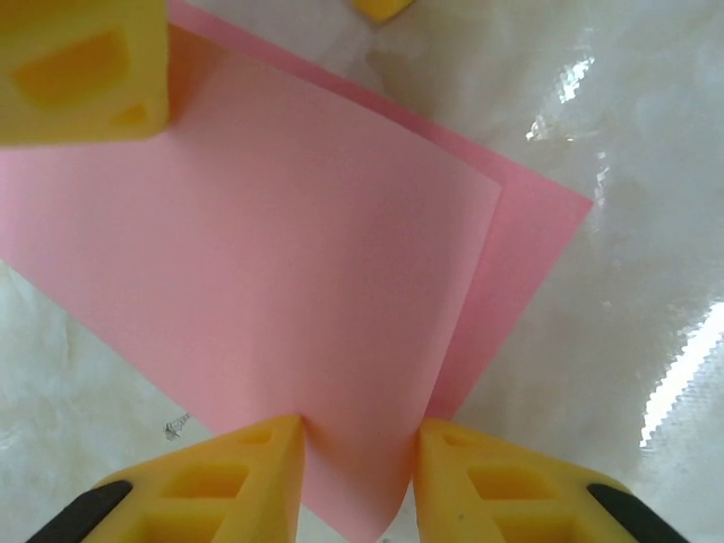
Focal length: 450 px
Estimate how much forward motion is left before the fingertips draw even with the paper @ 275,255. I'd say 3.1 centimeters.
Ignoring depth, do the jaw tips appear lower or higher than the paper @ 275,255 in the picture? The jaw tips are lower in the picture.
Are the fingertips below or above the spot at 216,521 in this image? In the image, the fingertips are above the spot at 216,521.
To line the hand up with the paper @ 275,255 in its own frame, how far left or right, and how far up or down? To center the paper @ 275,255 on the tool axis, the gripper moves 2.1 centimeters to the left and 2.8 centimeters up.
